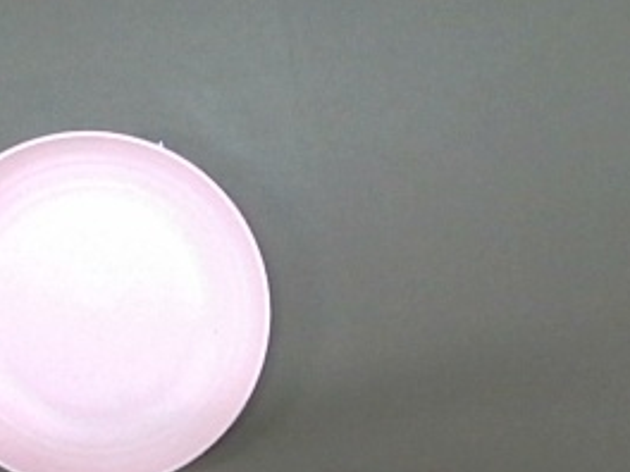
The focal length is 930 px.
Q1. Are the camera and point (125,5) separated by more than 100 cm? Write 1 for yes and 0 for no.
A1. 0

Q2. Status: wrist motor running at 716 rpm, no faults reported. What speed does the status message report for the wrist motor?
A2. The wrist motor is reported to be running at 716 rpm.

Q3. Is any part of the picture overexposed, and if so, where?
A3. Yes, the round object's upper middle.

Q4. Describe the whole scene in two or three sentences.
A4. A round, pale pink plate sits at the lower left, partly cut off by the edge of the photo. It rests on a plain grey surface. The rest of the view is empty.

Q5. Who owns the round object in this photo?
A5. Can't tell from the photo.

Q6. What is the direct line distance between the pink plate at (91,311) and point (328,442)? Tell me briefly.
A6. Close to 15.6 cm.

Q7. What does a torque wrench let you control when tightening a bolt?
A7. It lets you control how much torque, or turning force, is applied to the bolt.

